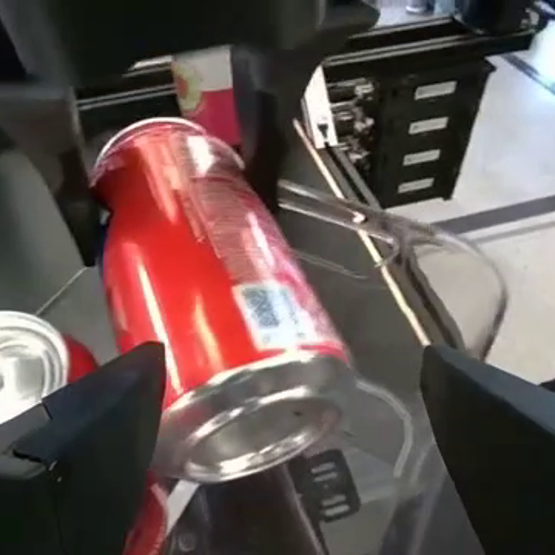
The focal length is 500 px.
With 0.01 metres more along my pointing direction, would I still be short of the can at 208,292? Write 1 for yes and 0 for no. 1
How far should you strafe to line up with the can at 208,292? 2.1 centimetres to the left
